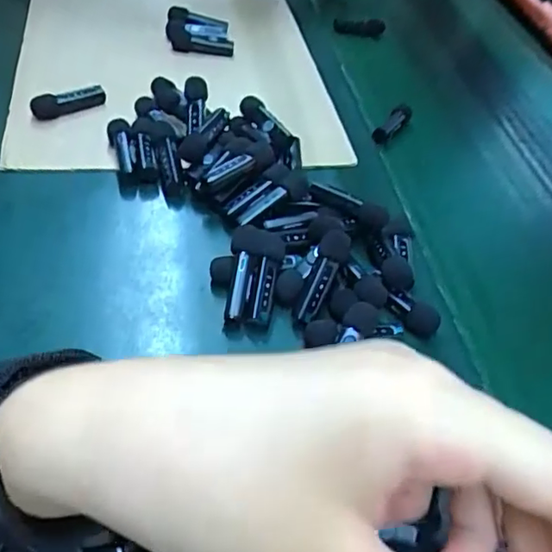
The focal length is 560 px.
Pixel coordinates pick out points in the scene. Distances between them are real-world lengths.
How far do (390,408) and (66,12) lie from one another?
732 mm

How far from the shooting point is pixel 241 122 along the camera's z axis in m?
0.493

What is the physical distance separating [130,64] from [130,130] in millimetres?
239

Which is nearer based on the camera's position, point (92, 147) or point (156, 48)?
point (92, 147)

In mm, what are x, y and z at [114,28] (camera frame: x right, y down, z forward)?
(-188, -289, 655)

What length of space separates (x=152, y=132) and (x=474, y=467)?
1.372 feet

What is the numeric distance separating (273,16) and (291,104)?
94 mm

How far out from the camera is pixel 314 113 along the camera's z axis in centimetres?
64.3

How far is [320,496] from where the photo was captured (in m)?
0.104

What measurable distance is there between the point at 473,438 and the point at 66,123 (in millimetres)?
467

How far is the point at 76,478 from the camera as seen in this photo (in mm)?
117

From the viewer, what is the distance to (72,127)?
0.488m

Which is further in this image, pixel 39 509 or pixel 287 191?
pixel 287 191

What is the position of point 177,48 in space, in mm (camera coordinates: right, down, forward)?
(-106, -245, 606)

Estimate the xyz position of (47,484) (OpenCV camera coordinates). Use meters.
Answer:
(-0.049, 0.045, 0.120)

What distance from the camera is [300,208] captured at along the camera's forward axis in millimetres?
435

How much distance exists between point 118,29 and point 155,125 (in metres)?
0.250

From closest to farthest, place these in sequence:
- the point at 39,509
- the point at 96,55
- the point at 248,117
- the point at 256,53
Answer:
1. the point at 39,509
2. the point at 248,117
3. the point at 256,53
4. the point at 96,55

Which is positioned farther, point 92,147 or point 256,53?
point 256,53

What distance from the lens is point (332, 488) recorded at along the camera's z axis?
0.344 ft

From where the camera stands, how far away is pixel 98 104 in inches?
20.17

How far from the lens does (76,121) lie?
1.608ft

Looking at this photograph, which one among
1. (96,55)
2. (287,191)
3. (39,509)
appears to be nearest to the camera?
(39,509)
